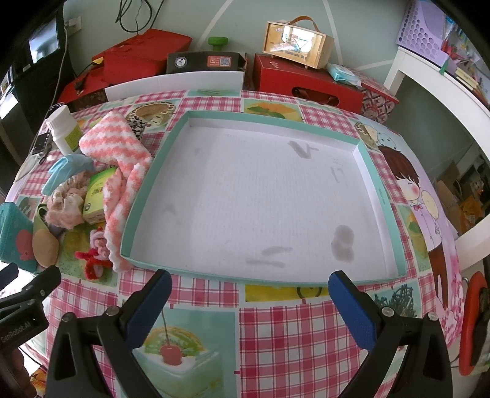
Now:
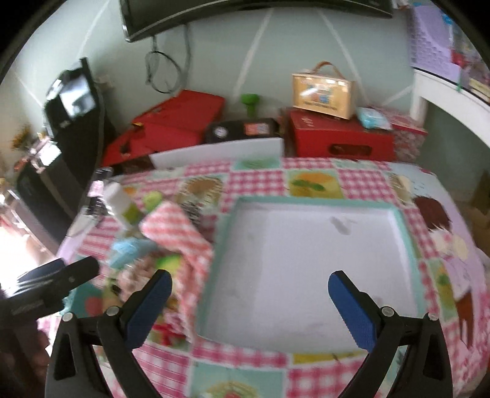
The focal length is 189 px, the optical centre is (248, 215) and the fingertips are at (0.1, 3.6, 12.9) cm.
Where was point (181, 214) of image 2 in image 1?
[122, 122]
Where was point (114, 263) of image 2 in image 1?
[47, 186]
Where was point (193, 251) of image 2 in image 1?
[129, 158]
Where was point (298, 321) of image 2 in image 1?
[248, 243]
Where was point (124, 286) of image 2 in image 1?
[50, 205]
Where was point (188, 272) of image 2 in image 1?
[120, 181]
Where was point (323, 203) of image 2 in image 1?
[282, 124]
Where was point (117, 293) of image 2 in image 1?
[43, 216]
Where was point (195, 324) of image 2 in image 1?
[121, 244]
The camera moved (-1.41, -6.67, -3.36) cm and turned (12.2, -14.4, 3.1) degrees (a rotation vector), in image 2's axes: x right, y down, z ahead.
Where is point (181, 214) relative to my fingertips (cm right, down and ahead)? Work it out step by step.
In image 1: (122, 122)
Lens distortion: too large to triangulate
Estimated depth ≈ 27.5 cm
Right of the camera ≈ -10.2 cm
Down from the camera ≈ -0.3 cm
From the fingertips = (right, down, depth) - fingertips = (-10.2, -0.3, 27.5) - (0.1, 3.6, 12.9) = (-10.3, -3.9, 14.6) cm
Between the fingers? no
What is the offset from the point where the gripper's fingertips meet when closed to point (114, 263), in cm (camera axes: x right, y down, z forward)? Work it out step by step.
In image 1: (47, 186)
Lens distortion: too large to triangulate
Estimated depth ≈ 25.2 cm
Right of the camera ≈ -22.5 cm
Down from the camera ≈ 7.9 cm
From the fingertips = (right, down, depth) - fingertips = (-22.5, 7.9, 25.2) - (0.1, 3.6, 12.9) = (-22.6, 4.3, 12.3) cm
Between the fingers? no
